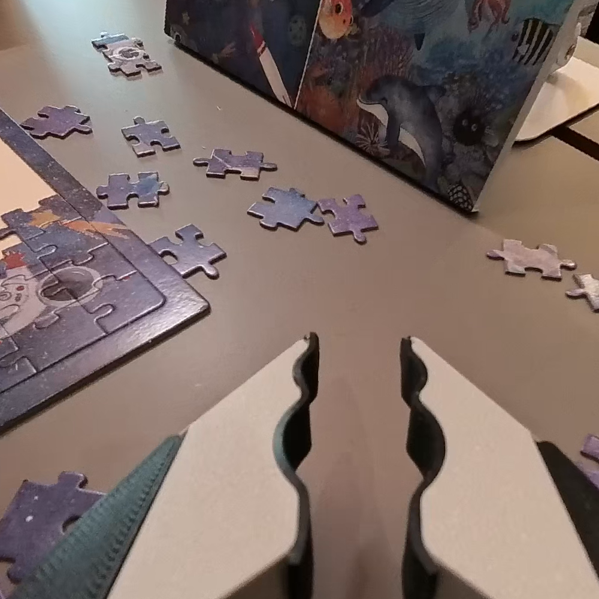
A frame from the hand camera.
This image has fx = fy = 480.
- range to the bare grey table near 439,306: 24.1 centimeters
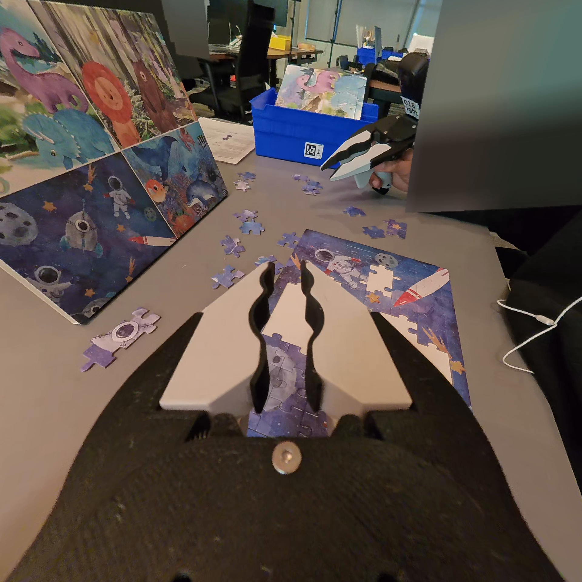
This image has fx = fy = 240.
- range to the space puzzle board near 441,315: 29.1 centimeters
